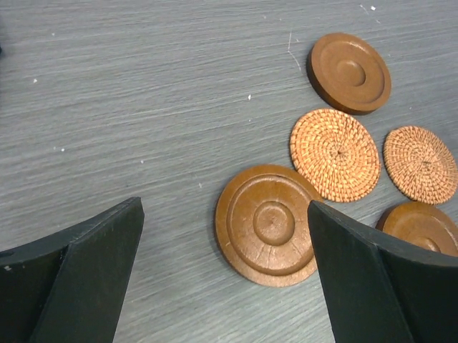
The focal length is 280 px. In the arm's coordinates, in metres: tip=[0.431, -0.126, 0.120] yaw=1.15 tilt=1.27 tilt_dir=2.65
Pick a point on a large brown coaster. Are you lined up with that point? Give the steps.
Large brown coaster: at (262, 235)
Where the gripper would land if lowered straight down: (199, 234)
Error right in the picture ≈ 0.056 m
Error up in the picture ≈ 0.002 m
Picture right, in the arm's axes = (cos(yaw), sin(yaw)) = (cos(1.15), sin(1.15)) = (0.408, 0.913)
Picture up, in the arm's axes = (-sin(yaw), cos(yaw)) = (-0.913, 0.408)
Move = error right × picture right + error up × picture up = 0.056 × (0.408, 0.913) + 0.002 × (-0.913, 0.408) = (0.021, 0.052) m
New position = tip + move = (0.431, -0.126) + (0.021, 0.052) = (0.452, -0.074) m
Distance to move = √(0.021² + 0.052²) = 0.056 m
Lined up (within 0.02 m)? 0.056 ≥ 0.02, so no
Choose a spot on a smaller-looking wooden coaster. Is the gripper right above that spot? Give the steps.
Smaller-looking wooden coaster: at (417, 223)
Where the gripper would land if lowered straight down: (199, 234)
Error right in the picture ≈ 0.224 m
Error up in the picture ≈ 0.020 m
Picture right, in the arm's axes = (cos(yaw), sin(yaw)) = (cos(1.15), sin(1.15)) = (0.408, 0.913)
Picture up, in the arm's axes = (-sin(yaw), cos(yaw)) = (-0.913, 0.408)
Move = error right × picture right + error up × picture up = 0.224 × (0.408, 0.913) + 0.020 × (-0.913, 0.408) = (0.073, 0.213) m
New position = tip + move = (0.431, -0.126) + (0.073, 0.213) = (0.504, 0.087) m
Distance to move = √(0.073² + 0.213²) = 0.225 m
Lined up (within 0.02 m)? 0.225 ≥ 0.02, so no
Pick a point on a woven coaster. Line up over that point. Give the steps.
Woven coaster: at (334, 153)
Where the gripper would land if lowered straight down: (199, 234)
Error right in the picture ≈ 0.137 m
Error up in the picture ≈ 0.090 m
Picture right, in the arm's axes = (cos(yaw), sin(yaw)) = (cos(1.15), sin(1.15)) = (0.408, 0.913)
Picture up, in the arm's axes = (-sin(yaw), cos(yaw)) = (-0.913, 0.408)
Move = error right × picture right + error up × picture up = 0.137 × (0.408, 0.913) + 0.090 × (-0.913, 0.408) = (-0.026, 0.162) m
New position = tip + move = (0.431, -0.126) + (-0.026, 0.162) = (0.405, 0.036) m
Distance to move = √((-0.026)² + 0.162²) = 0.164 m
Already lined up (within 0.02 m)? 0.164 ≥ 0.02, so no
